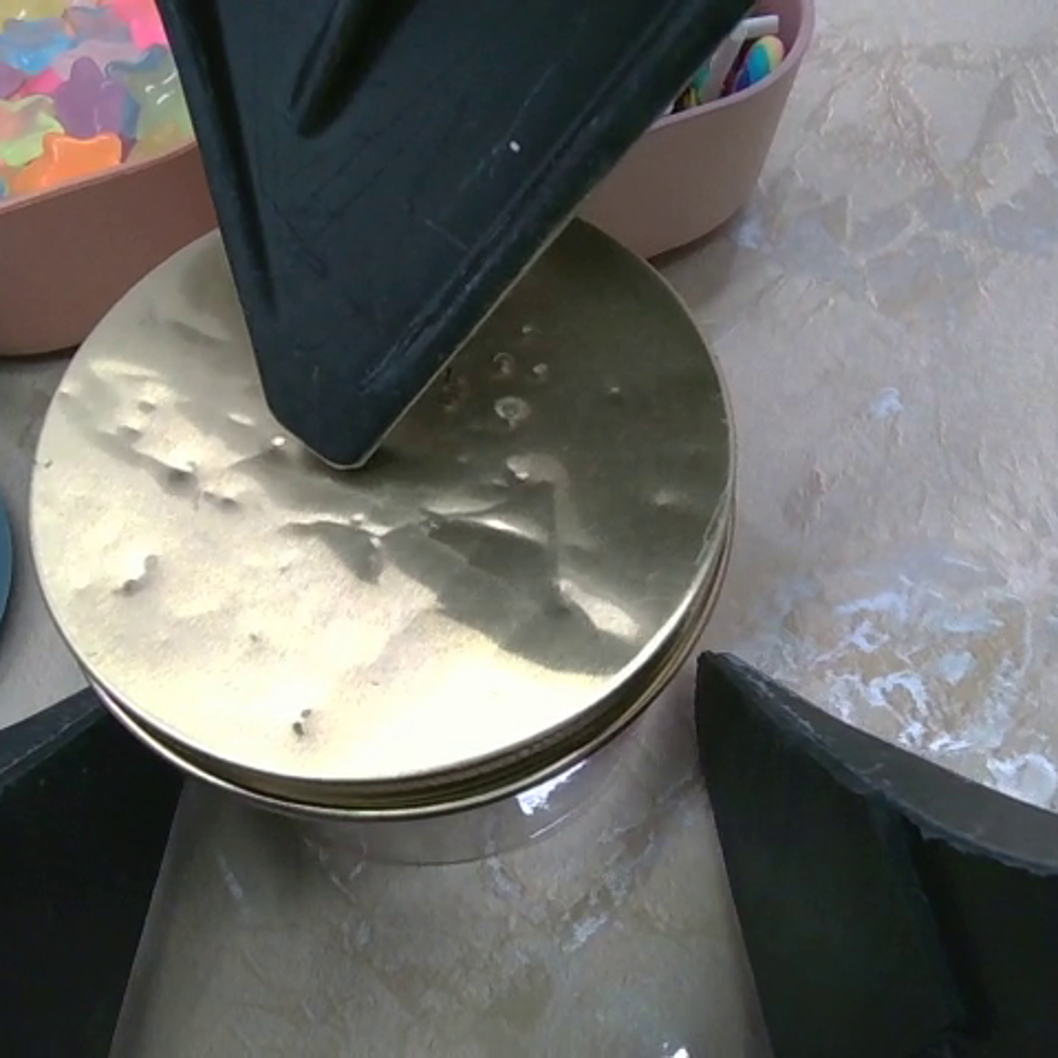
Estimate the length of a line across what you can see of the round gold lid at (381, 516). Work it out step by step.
True span ~ 7.6 cm
Opposite edges: (31, 527), (727, 506)
Span in pixels = sqrt((727 - 31)**2 + (527 - 506)**2) = 696 px
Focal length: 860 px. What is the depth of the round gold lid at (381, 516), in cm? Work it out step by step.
Distance = focal length * true span / span in pixels = 860 * 7.6 / 696 = 9.4 cm
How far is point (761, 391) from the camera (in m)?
0.181
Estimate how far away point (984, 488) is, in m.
0.171
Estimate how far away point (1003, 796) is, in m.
0.086
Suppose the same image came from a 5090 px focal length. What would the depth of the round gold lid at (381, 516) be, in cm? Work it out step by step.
Distance = focal length * true span / span in pixels = 5090 * 7.6 / 696 = 55.6 cm
